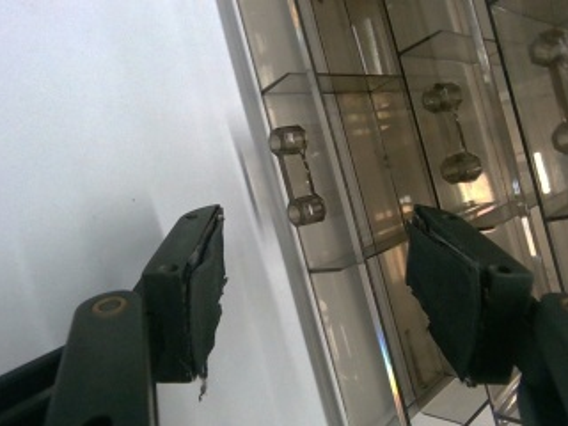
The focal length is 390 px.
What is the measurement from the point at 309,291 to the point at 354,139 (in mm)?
75

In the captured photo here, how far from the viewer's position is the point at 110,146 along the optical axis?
11.9 centimetres

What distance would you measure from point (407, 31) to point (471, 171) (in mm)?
57

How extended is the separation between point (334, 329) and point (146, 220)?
0.284 ft

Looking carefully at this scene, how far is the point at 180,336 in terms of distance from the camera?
7.0 centimetres

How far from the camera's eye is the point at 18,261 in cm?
10.1

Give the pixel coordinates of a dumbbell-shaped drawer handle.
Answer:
[295,176]

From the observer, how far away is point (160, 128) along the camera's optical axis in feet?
0.423

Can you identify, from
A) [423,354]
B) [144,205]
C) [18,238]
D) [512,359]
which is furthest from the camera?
[423,354]

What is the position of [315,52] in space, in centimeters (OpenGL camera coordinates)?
(1.4, 7.4, -17.6)

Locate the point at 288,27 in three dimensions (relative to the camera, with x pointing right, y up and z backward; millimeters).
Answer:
(2, 82, -170)

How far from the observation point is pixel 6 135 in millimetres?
103

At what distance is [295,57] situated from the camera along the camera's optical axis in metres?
0.170

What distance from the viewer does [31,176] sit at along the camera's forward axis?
4.15 inches

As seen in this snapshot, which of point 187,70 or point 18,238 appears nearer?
point 18,238

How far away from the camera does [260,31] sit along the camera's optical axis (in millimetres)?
160

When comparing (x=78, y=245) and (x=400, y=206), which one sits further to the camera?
(x=400, y=206)

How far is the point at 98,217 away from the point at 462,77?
0.414 ft
